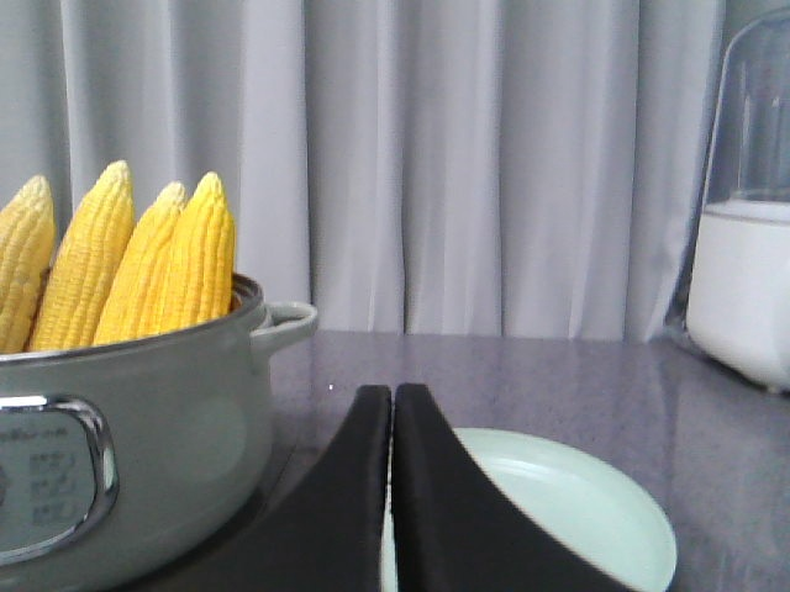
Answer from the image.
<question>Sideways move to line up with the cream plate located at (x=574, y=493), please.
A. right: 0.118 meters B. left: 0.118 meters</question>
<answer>A</answer>
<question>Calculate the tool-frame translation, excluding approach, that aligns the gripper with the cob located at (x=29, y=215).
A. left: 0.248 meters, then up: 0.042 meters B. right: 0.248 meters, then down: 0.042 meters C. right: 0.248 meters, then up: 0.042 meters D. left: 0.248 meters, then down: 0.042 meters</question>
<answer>D</answer>
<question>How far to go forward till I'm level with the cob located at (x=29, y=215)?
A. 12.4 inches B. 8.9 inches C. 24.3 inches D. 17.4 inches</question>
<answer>A</answer>
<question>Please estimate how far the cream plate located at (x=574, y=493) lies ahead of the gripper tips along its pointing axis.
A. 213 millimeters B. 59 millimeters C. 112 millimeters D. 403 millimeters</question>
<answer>A</answer>
